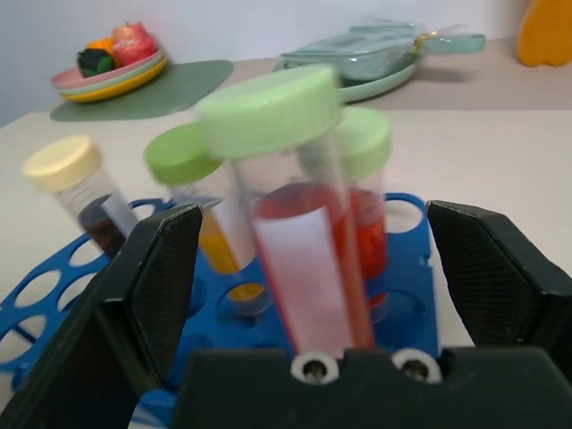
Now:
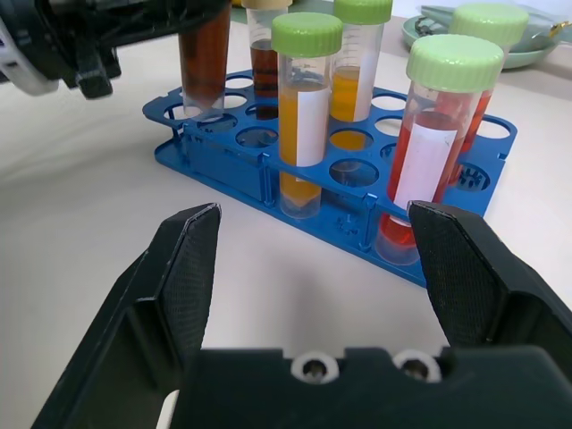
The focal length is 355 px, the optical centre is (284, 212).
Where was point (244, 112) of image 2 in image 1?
hidden
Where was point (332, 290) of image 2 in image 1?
out of view
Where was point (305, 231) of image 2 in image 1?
out of view
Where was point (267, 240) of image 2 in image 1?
out of view
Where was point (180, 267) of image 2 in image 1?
on the gripper
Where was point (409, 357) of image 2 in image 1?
on the gripper
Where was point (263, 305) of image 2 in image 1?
out of view
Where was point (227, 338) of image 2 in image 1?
out of view
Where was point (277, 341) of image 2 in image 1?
out of view
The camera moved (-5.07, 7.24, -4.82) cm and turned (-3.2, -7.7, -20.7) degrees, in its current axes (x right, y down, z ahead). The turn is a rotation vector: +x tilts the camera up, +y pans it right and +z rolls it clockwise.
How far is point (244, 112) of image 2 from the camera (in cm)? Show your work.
Same point in image 1: hidden, so can't triangulate
Depth by eye ≈ 25.2 cm
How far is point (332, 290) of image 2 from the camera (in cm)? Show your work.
Same point in image 1: out of view, so can't triangulate
Depth by eye ≈ 19.1 cm
